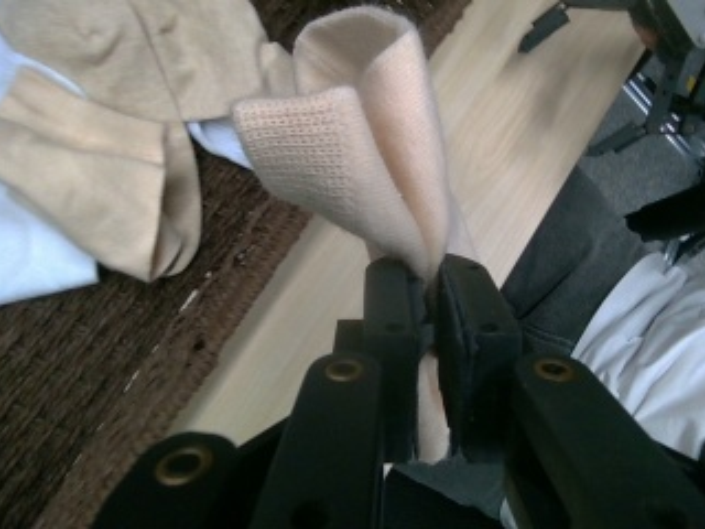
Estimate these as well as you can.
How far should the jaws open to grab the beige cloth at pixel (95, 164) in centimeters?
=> 6.6 cm
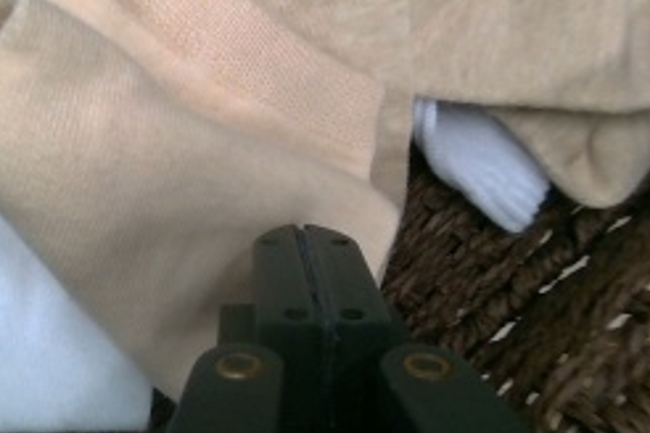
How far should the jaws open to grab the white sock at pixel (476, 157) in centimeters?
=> 1.9 cm
